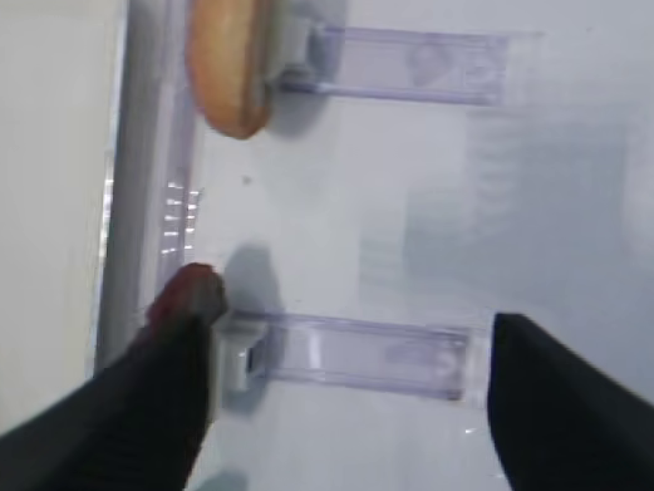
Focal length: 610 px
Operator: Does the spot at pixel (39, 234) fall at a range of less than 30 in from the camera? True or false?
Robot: True.
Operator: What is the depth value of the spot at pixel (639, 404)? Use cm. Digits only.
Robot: 8.4
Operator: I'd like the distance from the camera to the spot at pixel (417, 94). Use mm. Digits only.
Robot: 302
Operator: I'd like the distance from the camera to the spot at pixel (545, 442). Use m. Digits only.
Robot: 0.093
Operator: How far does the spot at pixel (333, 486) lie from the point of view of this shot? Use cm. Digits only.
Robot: 32.7
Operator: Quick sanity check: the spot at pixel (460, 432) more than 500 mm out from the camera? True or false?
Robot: False.
